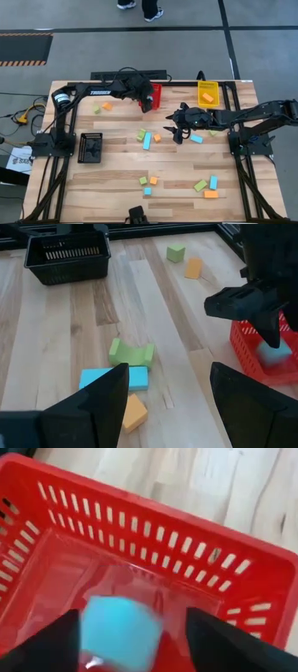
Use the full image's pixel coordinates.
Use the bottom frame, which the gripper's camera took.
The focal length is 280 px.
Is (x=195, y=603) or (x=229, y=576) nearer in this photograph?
(x=229, y=576)

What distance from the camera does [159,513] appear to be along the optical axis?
0.430ft

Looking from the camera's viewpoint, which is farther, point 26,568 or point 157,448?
point 157,448

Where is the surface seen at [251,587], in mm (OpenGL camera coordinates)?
(50, -14, -145)

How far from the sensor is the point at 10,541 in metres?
0.160

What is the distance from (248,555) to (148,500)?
0.051m

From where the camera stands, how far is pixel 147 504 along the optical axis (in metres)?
0.132

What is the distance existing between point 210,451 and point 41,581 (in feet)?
0.492

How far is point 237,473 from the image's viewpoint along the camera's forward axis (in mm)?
204

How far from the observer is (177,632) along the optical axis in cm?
16.7

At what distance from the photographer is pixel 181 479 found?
7.95 inches

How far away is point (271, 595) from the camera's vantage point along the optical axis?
0.130 metres

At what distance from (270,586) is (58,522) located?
0.412 feet

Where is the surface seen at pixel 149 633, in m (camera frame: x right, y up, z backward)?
(0.000, -0.039, -0.147)

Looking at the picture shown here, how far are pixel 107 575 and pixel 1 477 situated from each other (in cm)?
8.4

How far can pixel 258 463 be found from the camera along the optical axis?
0.206 meters

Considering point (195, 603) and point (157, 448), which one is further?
point (157, 448)
